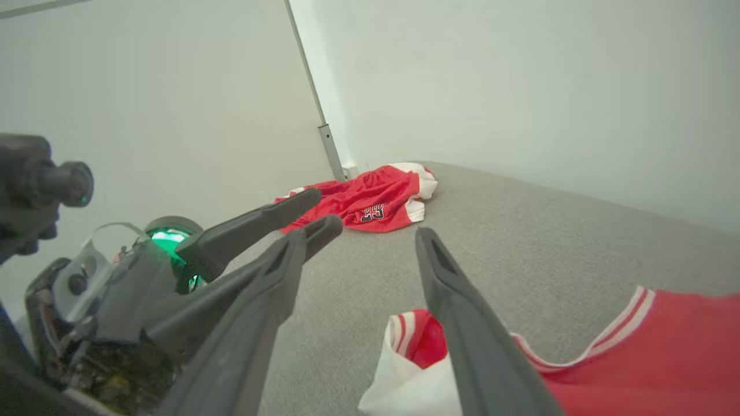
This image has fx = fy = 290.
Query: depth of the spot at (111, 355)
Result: 10.9 cm
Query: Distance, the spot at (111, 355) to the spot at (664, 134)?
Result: 62.4 cm
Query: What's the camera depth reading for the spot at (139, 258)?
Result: 13.7 cm
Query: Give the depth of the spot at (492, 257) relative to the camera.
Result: 34.5 cm
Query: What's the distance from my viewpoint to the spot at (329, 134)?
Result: 114.8 cm
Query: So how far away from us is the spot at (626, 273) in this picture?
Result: 27.1 cm
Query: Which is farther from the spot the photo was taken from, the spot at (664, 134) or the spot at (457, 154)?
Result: the spot at (457, 154)
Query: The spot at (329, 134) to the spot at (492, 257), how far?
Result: 96.3 cm
